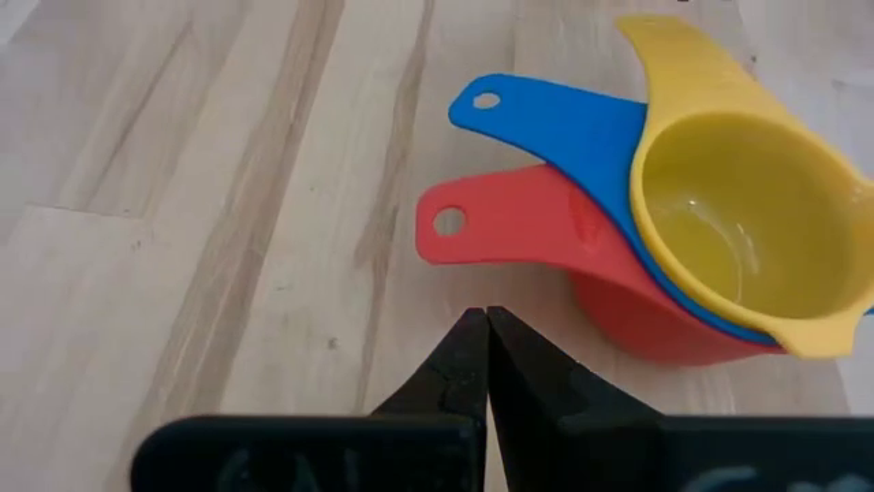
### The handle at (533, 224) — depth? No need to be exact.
about 134 millimetres

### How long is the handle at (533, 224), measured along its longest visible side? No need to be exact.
about 60 millimetres

